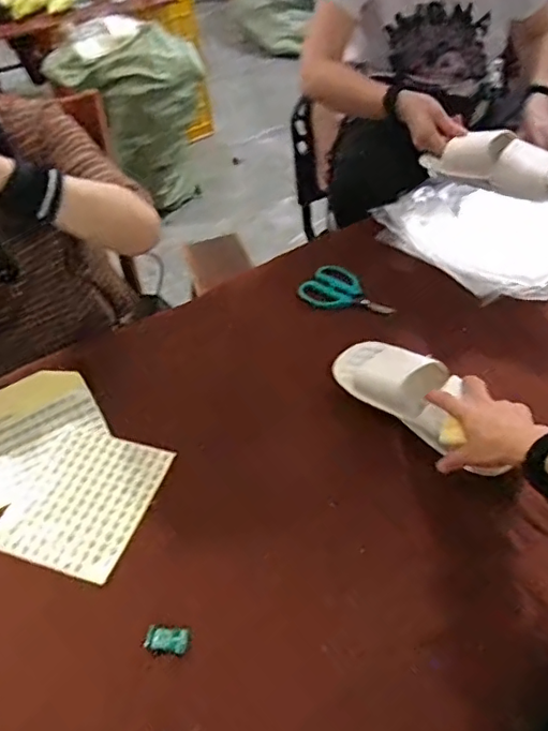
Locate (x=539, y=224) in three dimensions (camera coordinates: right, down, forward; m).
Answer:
(0.498, -0.266, 1.104)

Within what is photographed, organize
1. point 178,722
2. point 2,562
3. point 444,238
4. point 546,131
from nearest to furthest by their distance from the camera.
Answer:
point 178,722
point 2,562
point 546,131
point 444,238

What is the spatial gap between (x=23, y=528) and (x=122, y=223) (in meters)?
0.41

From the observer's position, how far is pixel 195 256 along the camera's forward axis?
1438mm

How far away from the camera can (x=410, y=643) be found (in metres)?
0.61

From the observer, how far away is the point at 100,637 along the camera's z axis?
63.0 centimetres

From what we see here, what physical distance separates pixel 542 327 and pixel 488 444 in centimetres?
30.2

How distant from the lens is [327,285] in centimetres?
93.9

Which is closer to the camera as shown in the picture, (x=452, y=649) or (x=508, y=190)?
(x=452, y=649)

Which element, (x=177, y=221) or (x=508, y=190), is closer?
(x=508, y=190)

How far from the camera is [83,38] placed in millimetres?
2014

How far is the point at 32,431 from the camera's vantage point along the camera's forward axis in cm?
80.3

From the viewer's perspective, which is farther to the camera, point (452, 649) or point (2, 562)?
point (2, 562)

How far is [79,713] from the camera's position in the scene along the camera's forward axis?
0.58 metres

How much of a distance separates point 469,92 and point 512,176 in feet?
1.59

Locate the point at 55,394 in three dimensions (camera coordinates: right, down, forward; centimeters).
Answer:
(-29.0, 3.7, 81.7)

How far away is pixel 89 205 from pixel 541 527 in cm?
67.5

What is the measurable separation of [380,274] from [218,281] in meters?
0.61

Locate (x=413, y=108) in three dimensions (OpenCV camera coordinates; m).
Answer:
(0.216, -0.398, 0.907)

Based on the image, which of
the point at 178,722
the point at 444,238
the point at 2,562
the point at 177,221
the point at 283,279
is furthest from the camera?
the point at 177,221

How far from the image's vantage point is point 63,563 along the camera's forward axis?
0.69 m

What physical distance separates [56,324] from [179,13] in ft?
6.08

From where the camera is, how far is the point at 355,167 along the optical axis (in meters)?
1.09
